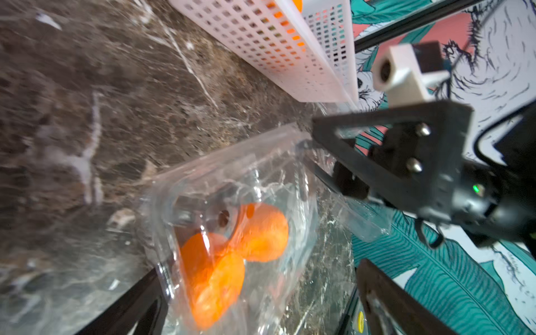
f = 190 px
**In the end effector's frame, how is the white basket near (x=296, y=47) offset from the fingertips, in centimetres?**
Right 3.5 cm, up 10.0 cm, forward 16.2 cm

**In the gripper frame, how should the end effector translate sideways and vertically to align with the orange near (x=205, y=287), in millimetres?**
Left 38 mm, down 37 mm

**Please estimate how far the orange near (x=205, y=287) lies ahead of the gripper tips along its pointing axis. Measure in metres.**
0.013 m

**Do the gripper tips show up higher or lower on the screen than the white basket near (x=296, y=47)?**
Lower

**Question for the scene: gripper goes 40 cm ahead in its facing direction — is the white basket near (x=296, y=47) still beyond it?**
No

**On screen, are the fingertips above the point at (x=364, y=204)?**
No

